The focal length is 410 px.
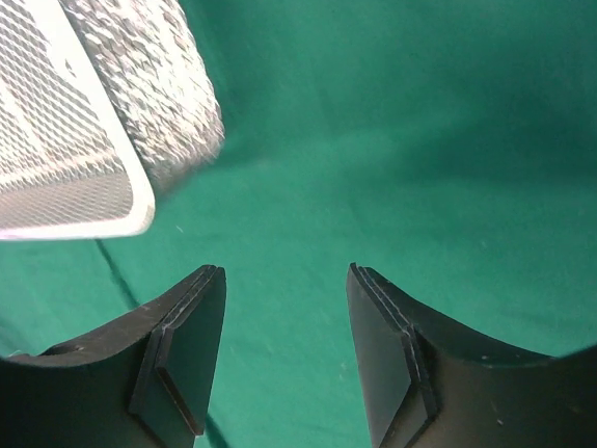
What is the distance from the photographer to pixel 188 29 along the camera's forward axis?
0.17 metres

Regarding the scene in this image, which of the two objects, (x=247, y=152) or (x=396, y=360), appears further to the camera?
(x=247, y=152)

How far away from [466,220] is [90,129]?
0.708 feet

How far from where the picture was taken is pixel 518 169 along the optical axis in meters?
0.15

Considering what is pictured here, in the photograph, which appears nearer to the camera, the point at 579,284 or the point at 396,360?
the point at 396,360

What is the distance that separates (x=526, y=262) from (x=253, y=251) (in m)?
0.14

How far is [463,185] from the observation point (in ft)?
0.53

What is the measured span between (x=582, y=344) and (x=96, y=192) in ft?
0.79

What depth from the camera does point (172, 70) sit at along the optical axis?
0.15 meters

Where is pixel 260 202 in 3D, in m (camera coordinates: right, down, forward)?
(-0.020, -0.012, 0.215)

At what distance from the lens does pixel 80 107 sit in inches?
9.26

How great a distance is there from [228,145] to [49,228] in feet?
0.31

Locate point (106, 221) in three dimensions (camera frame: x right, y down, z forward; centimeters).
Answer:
(-7.9, -0.1, 16.6)

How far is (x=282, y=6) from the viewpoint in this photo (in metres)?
0.15

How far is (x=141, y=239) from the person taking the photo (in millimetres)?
285

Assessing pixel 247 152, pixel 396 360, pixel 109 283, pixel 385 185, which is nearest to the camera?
pixel 396 360

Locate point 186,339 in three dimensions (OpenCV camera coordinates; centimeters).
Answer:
(-2.7, 2.7, 9.7)

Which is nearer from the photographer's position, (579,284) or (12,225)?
(579,284)

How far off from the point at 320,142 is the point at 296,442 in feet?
0.92

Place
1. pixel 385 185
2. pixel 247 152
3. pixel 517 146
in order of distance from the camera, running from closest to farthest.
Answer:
pixel 517 146 → pixel 385 185 → pixel 247 152

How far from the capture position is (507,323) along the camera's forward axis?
0.19 meters

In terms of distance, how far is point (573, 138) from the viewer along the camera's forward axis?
135 millimetres

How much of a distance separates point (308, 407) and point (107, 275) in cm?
19.5
